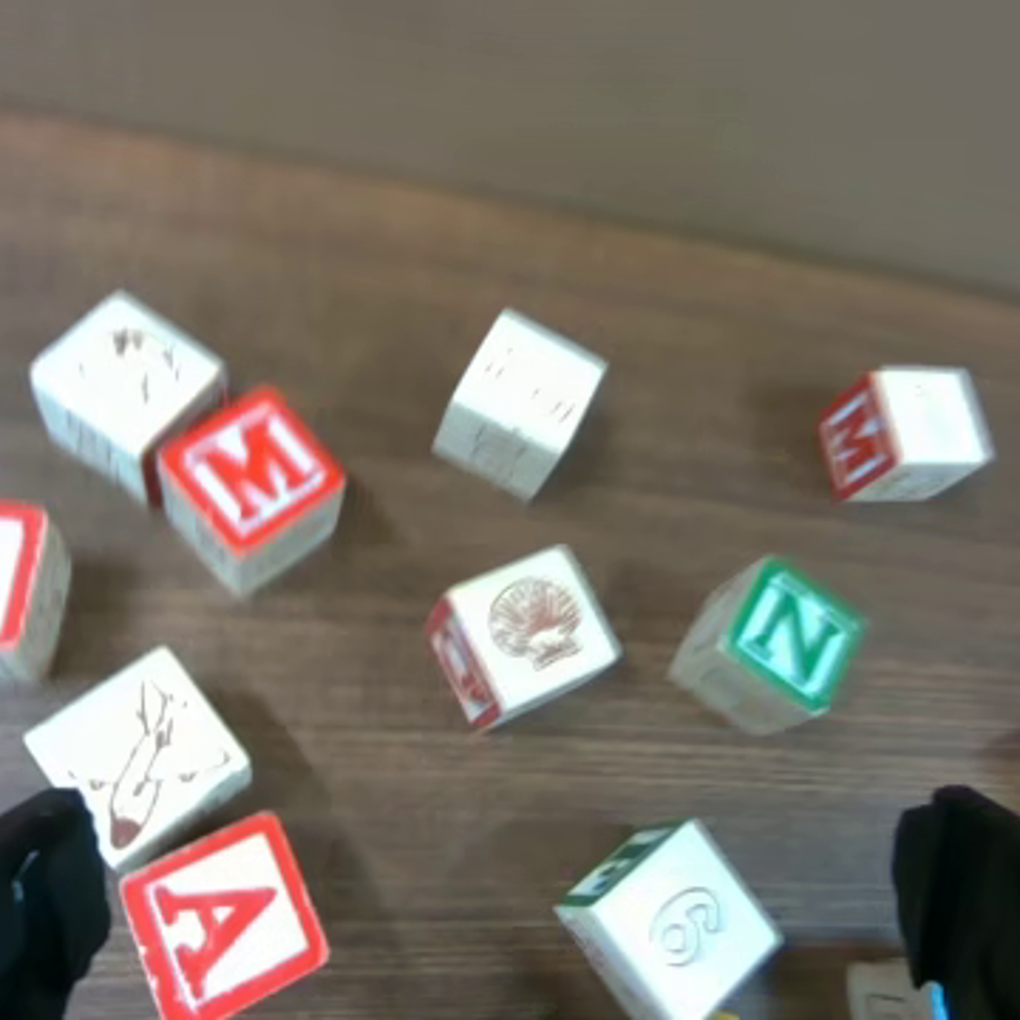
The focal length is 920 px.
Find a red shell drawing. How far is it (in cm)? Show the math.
Pixel: (534, 613)
Edge pixels: (491, 623), (579, 623)
Span in the image = 579 - 491 = 88 px
True span ≈ 2.0 cm
Depth = focal length · true span / span in the image = 920 · 2.0 / 88 = 20.9 cm
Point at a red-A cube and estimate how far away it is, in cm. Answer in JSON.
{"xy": [225, 925], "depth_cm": 16.9}
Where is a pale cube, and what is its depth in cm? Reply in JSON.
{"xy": [667, 922], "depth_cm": 18.9}
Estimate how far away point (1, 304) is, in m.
0.238
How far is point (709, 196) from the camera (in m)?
0.299
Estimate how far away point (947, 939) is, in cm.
9.1
